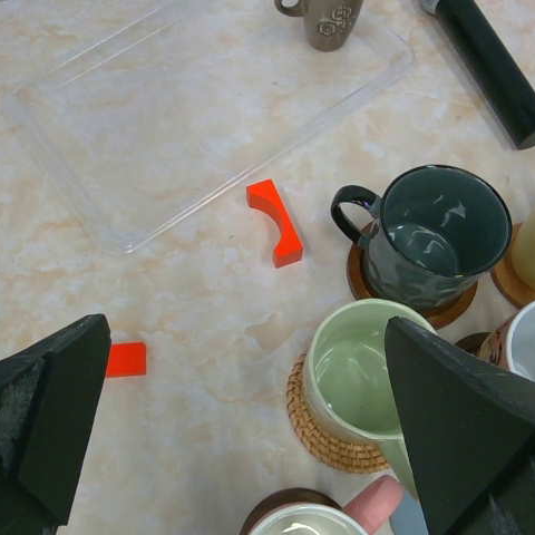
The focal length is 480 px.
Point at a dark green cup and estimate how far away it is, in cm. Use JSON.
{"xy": [437, 240], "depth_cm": 41.4}
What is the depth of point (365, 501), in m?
0.27
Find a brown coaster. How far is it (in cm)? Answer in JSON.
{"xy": [354, 457], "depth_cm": 35.9}
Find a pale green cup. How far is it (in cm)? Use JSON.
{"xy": [344, 379], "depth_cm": 37.6}
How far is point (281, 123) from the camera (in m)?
0.49
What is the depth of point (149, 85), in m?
0.52
